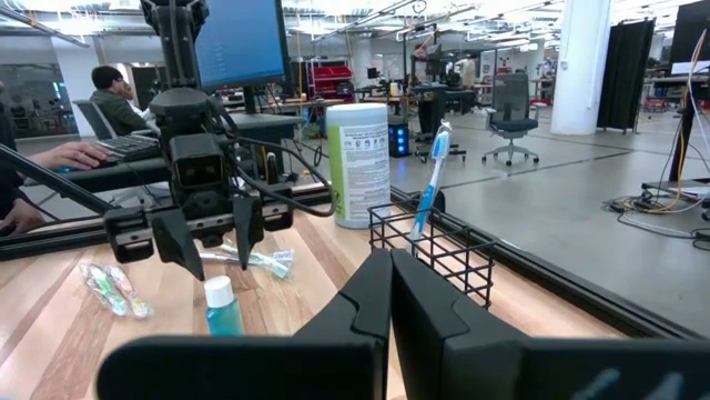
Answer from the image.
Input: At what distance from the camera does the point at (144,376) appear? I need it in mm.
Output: 34 mm
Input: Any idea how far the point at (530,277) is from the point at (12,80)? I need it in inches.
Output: 244.4 in
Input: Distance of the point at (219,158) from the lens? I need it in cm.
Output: 36.7 cm
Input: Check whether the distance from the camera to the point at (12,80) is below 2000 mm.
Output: no
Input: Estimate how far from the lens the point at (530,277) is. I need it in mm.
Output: 454 mm
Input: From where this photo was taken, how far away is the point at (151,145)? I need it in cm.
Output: 108.8 cm
